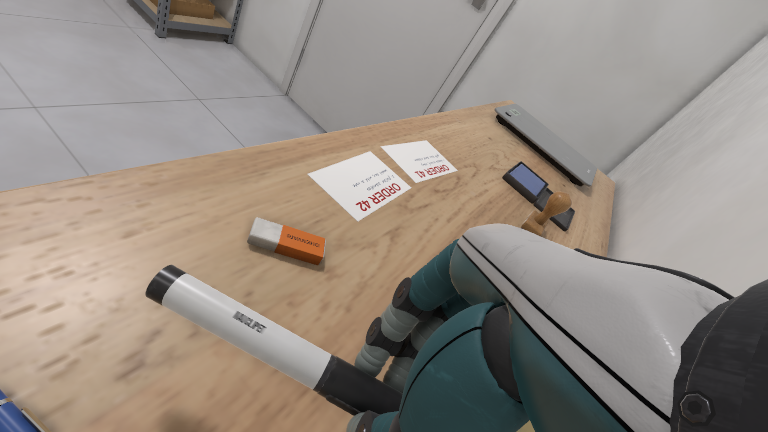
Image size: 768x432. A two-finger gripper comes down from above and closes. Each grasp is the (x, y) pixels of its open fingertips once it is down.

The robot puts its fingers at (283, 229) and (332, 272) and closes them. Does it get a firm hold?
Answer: No

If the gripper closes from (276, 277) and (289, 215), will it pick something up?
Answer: Yes

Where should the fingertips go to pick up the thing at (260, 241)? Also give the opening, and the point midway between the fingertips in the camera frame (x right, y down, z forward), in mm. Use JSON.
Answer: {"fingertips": [[260, 211], [322, 284]], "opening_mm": 85, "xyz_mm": [-78, 26, 300]}

